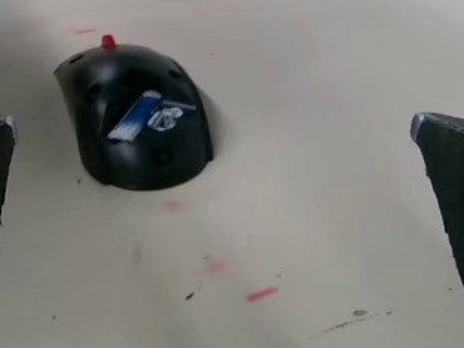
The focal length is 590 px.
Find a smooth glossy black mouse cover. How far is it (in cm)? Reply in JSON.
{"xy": [134, 101], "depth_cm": 25.8}
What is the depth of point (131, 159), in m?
0.242
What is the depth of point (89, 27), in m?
0.388
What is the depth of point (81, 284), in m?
0.207
